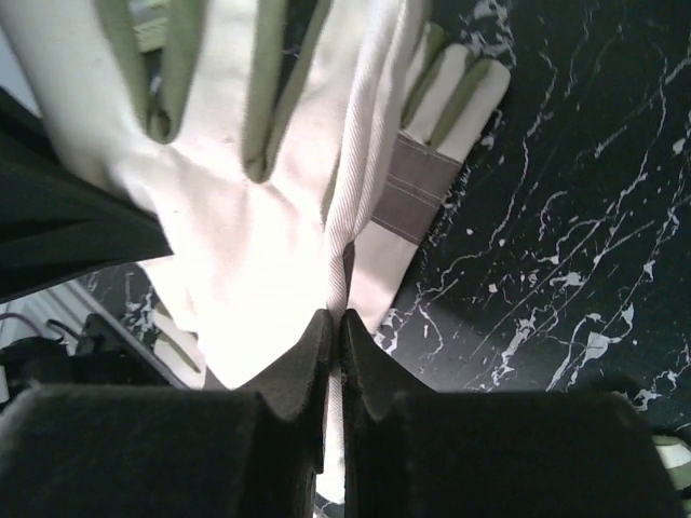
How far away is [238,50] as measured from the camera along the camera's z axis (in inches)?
5.89

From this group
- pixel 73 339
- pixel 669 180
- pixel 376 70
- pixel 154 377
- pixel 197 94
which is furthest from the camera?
pixel 73 339

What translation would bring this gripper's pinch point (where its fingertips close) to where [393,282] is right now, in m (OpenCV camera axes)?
(0.043, -0.004, 0.212)

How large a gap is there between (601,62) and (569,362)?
21.8cm

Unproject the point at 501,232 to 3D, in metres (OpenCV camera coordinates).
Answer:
(0.121, -0.024, 0.330)

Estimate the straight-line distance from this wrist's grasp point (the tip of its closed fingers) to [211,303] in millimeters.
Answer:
67

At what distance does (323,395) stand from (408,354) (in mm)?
295

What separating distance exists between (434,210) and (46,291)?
61.2 cm

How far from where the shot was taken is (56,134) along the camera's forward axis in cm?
14.5

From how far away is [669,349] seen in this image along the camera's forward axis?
0.274 metres

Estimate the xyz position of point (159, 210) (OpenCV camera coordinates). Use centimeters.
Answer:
(-7.4, -2.1, 16.6)

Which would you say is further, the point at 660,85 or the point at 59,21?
the point at 660,85

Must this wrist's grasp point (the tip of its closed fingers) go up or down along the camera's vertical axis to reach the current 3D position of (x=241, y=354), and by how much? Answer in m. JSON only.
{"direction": "down", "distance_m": 0.021}

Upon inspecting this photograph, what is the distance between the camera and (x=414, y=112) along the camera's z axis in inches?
14.11

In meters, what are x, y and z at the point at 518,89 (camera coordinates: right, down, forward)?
(0.135, -0.137, 0.329)

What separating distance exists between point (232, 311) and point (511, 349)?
0.743 ft

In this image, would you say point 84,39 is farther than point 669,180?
No

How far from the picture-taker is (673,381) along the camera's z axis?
0.273 meters

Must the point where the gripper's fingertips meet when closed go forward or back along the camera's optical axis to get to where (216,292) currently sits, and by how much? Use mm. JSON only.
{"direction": "forward", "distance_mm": 32}

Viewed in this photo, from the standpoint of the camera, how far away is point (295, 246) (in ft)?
0.560

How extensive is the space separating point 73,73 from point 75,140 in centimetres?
2.2

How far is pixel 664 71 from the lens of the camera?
0.285m

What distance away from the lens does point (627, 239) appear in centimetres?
28.9

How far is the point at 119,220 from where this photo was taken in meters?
0.167

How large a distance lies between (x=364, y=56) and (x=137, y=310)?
50.5 cm

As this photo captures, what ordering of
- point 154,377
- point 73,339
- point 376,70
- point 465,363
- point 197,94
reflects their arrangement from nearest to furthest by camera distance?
point 376,70, point 197,94, point 465,363, point 154,377, point 73,339
